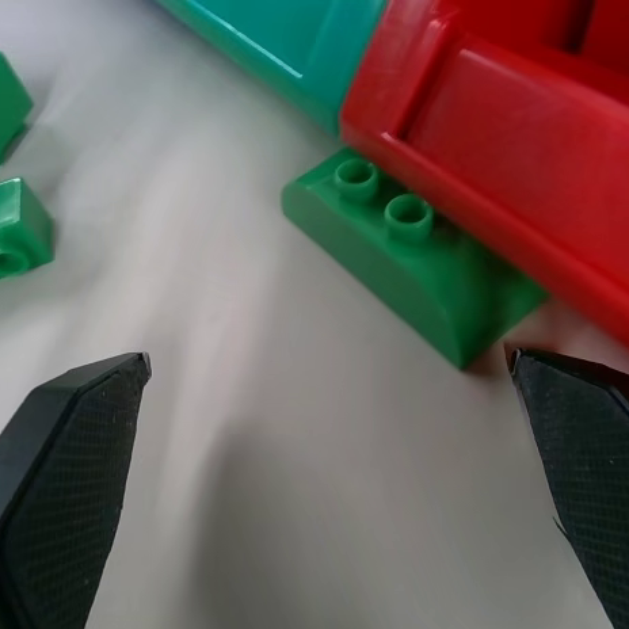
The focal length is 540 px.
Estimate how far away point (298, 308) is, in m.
0.126
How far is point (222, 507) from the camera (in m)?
0.104
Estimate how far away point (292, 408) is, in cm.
11.3
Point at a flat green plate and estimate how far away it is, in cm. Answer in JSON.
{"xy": [410, 258], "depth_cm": 10.2}
